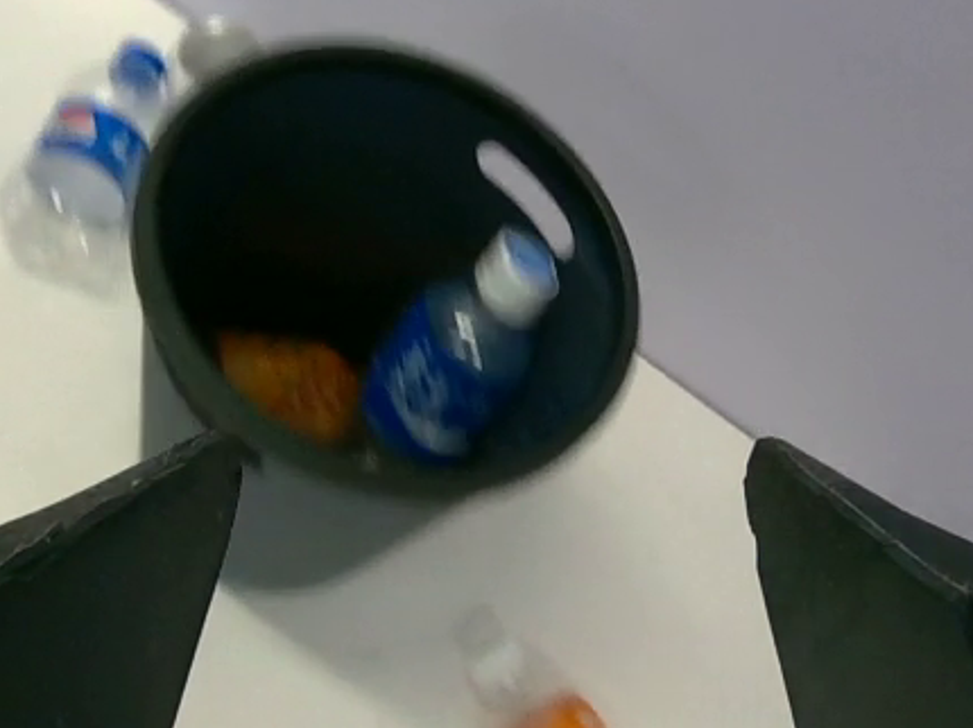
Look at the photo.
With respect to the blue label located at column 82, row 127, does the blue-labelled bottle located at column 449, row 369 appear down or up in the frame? down
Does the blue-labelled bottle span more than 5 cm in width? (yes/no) yes
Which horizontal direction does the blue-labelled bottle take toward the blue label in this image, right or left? left
